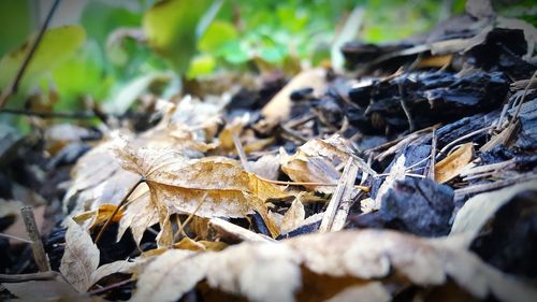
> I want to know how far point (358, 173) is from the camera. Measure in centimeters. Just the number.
16.3
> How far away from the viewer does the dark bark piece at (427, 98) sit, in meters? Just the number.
0.176
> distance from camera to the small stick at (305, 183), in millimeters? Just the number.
161
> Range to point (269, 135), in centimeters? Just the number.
23.2
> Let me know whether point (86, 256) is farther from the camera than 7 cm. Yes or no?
yes
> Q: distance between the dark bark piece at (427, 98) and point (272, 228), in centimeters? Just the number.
8.4
